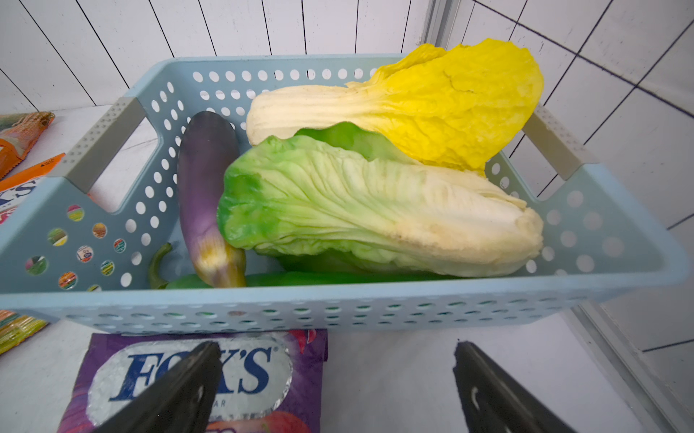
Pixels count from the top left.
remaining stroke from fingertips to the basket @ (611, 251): 36 mm.
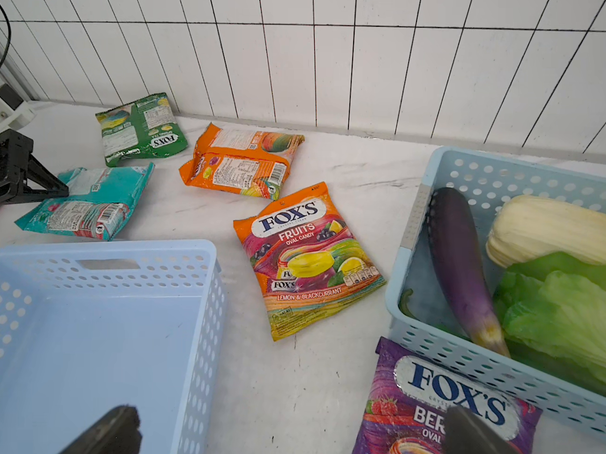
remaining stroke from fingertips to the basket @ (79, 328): 217 mm.
